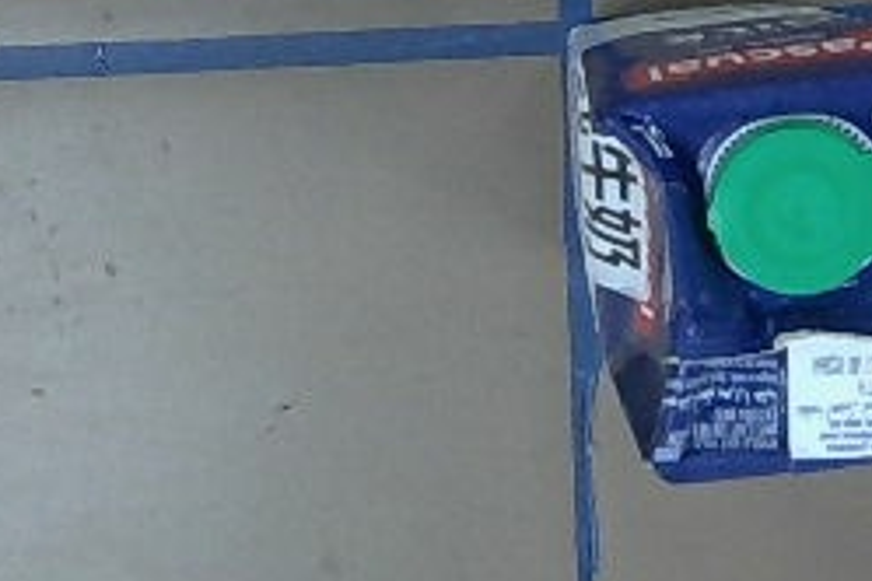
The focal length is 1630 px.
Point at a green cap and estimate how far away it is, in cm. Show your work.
Position in the image: (803, 201)
Endpoints: (810, 120), (810, 292)
Span in pixels = 292 - 120 = 172 px
True span ≈ 3.1 cm
Distance from the camera = focal length * true span / span in pixels = 1630 * 3.1 / 172 = 29.4 cm
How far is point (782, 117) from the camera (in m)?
0.299
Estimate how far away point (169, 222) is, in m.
0.493
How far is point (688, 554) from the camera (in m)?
0.508
